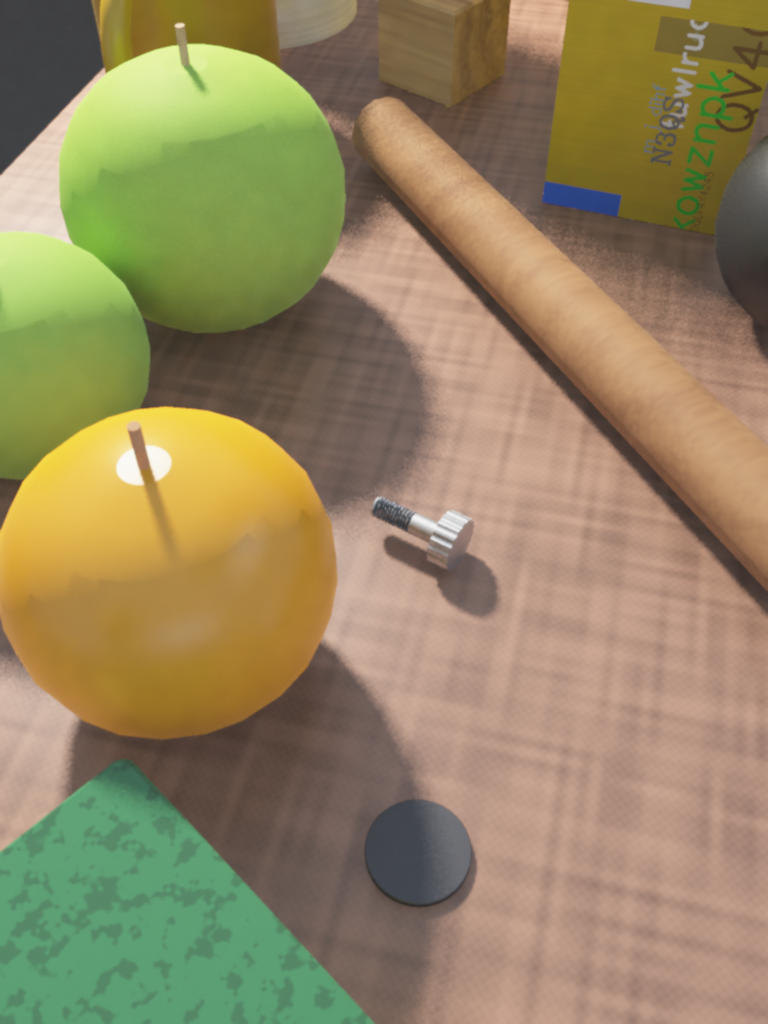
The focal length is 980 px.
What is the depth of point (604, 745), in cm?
21.8
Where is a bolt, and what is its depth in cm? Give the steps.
Location: (439, 535)
Opposite edges: (374, 502), (466, 548)
Apparent span = sqrt((466 - 374)**2 + (548 - 502)**2) = 103 px
Actual span ~ 2.6 cm
Depth = focal length * actual span / apparent span = 980 * 2.6 / 103 = 24.7 cm
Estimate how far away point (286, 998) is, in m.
0.153
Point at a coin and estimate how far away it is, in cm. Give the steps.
Location: (418, 853)
Opposite edges: (364, 853), (471, 853)
Apparent span = 471 - 364 = 107 px
Actual span ~ 2.2 cm
Depth = focal length * actual span / apparent span = 980 * 2.2 / 107 = 20.1 cm
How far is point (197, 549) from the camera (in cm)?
17.8
